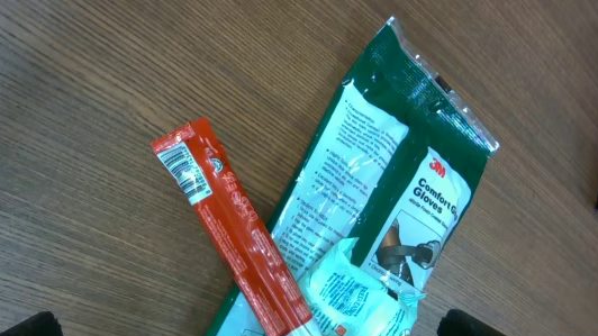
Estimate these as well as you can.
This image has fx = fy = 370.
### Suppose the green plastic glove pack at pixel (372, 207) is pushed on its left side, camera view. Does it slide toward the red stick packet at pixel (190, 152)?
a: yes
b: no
b

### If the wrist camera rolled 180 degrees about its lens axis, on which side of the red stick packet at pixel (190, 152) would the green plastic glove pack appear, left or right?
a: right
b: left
b

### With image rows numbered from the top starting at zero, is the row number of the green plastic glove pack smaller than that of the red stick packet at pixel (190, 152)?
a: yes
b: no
b

